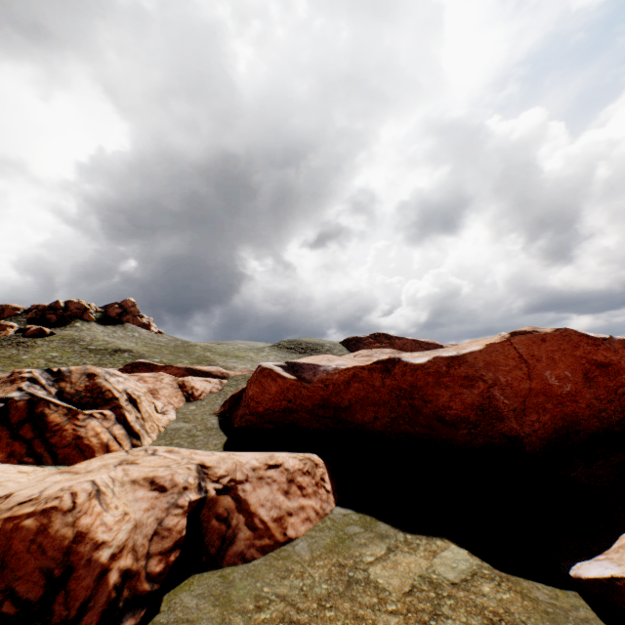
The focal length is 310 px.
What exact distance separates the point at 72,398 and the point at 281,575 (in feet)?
59.3

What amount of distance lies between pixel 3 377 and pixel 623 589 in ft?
106

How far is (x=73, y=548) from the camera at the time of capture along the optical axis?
368 inches

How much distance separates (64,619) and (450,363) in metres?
21.3

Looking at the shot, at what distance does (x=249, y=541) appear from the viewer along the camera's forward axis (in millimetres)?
13086

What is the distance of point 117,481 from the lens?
39.4 feet

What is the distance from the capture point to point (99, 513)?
10359mm

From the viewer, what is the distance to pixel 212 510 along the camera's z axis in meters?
13.3

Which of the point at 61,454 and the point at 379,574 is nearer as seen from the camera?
the point at 379,574

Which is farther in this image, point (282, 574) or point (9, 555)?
point (282, 574)

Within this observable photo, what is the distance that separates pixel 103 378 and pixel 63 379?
2.30 meters

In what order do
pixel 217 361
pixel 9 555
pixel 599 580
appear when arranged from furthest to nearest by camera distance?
pixel 217 361, pixel 599 580, pixel 9 555

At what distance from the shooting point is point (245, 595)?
431 inches

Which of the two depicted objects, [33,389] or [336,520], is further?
[33,389]

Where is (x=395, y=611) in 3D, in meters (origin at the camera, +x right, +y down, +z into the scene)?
(2.79, 10.13, 10.58)

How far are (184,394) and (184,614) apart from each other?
26.3 meters

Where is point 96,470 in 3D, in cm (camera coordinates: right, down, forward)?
(-964, 703, 1392)

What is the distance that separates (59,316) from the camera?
62.4 meters

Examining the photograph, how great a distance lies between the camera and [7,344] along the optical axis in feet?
163

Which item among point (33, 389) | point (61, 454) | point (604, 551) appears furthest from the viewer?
point (33, 389)

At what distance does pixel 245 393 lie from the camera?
94.2 ft

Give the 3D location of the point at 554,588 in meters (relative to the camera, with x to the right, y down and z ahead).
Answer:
(8.98, 10.25, 11.61)

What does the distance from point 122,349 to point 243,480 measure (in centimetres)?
4854
